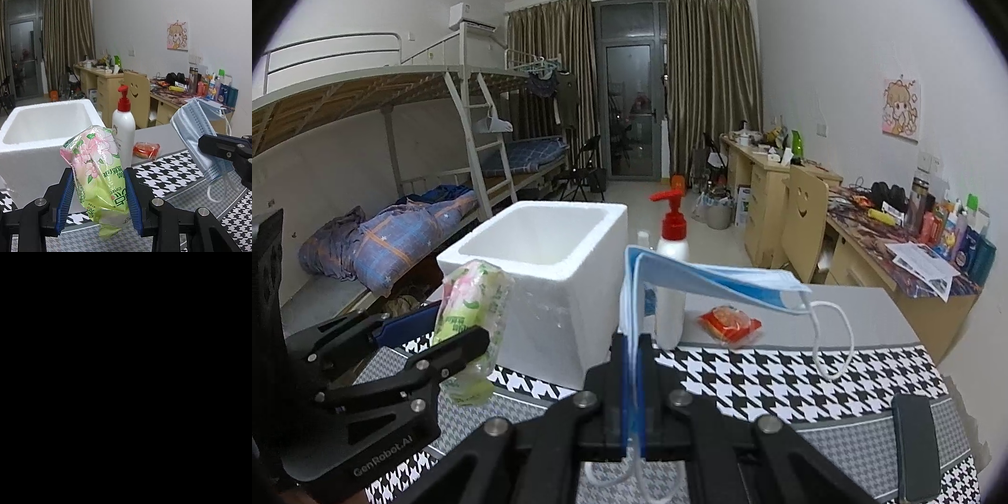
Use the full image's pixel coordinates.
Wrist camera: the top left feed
- measured depth of pixel (18, 182): 0.2 m
- camera-to-table near (156, 132) distance: 0.6 m
- farther from camera (pixel (2, 118) vs pixel (174, 55)): pixel (2, 118)
- far object the masks near (197, 132) vs pixel (106, 36): pixel (106, 36)
- pixel (116, 29) range from camera: 2.4 m
- distance from the table near (156, 132) to the masks near (197, 132): 0.4 m
- further back: pixel (200, 71) or pixel (194, 107): pixel (200, 71)
